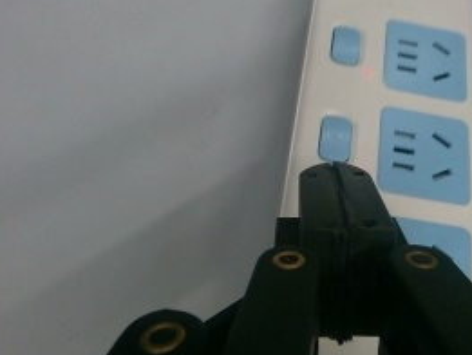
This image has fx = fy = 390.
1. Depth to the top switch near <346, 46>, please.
Approx. 155 millimetres
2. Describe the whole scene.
A black gripper with its jaws closed reaches in from the bottom of the view toward a white power strip. The strip has light blue sockets and matching blue switches, and it lies against a plain pale grey surface.
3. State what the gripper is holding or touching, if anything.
The closed gripper's tip is at or just above the lower visible blue switch, and it isn't holding anything.
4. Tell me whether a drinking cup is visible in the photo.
No, there isn't one.
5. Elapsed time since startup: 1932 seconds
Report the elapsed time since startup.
The elapsed time since startup is 1932 seconds.
